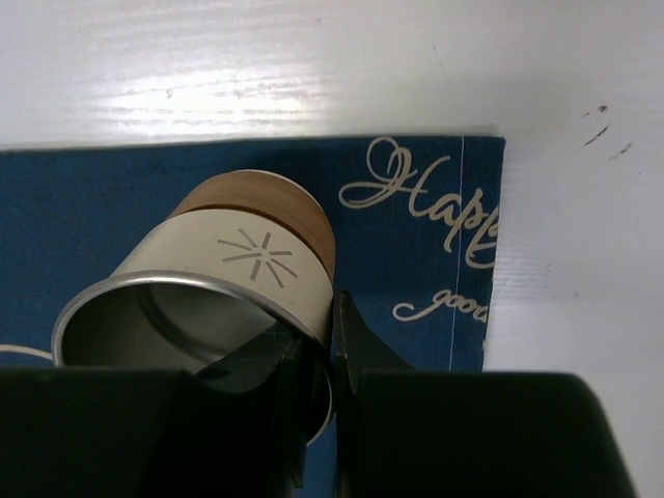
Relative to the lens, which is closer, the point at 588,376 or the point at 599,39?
the point at 599,39

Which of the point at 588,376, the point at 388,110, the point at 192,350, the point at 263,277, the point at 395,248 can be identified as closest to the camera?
the point at 263,277

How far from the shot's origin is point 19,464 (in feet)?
0.10

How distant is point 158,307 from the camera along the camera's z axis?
0.15m

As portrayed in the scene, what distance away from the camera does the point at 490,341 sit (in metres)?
0.22

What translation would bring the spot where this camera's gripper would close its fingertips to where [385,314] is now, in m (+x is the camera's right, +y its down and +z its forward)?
(0.030, 0.018, 0.071)

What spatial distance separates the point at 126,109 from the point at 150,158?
0.93 inches

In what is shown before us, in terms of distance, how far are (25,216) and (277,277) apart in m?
0.18

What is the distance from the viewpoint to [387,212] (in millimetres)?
195

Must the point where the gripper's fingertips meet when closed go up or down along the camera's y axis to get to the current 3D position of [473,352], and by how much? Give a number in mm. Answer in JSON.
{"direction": "down", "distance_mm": 40}

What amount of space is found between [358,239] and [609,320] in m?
0.14

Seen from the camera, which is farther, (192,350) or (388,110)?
(388,110)

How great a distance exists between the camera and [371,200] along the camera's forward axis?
194 mm

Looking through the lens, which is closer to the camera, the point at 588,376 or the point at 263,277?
the point at 263,277

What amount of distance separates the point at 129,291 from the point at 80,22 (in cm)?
12.4

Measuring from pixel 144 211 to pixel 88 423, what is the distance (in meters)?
0.19

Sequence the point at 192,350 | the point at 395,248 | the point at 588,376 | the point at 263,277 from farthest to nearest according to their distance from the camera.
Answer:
the point at 588,376 → the point at 395,248 → the point at 192,350 → the point at 263,277

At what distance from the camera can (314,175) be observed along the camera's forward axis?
7.50 inches

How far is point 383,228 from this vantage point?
7.85 inches

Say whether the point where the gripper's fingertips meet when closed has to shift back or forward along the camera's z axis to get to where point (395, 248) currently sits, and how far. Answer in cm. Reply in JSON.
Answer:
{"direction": "forward", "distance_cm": 5.4}

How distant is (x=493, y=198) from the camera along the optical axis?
18.8 cm

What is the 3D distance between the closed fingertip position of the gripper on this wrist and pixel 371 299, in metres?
0.07

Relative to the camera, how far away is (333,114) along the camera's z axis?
180mm

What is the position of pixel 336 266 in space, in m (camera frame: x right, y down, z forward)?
(-0.002, 0.010, 0.210)

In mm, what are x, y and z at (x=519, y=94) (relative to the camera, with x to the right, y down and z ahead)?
(76, -64, 172)

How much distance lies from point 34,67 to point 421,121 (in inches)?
6.88

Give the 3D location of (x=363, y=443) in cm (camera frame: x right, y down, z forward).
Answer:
(0.2, 1.5, 3.0)
